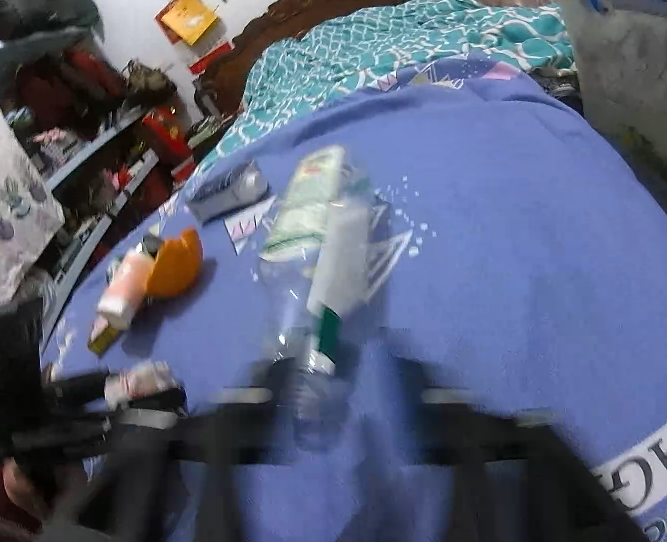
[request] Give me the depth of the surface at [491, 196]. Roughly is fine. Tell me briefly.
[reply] Estimated at 22 centimeters.
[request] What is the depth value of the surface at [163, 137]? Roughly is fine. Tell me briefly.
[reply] Somewhere near 184 centimeters.
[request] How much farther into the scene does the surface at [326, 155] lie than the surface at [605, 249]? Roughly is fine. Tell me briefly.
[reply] by 10 centimeters
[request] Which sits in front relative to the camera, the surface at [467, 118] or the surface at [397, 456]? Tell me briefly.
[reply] The surface at [397, 456], I think.
